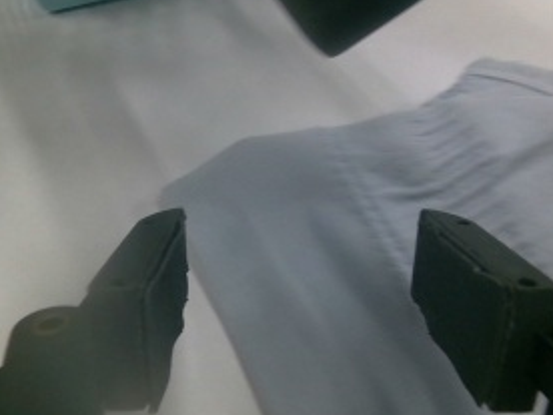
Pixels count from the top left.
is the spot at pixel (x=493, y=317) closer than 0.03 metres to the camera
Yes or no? no
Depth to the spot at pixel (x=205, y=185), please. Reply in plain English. 0.157 metres from the camera.
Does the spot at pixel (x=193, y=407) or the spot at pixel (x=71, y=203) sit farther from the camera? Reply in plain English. The spot at pixel (x=71, y=203) lies farther out.
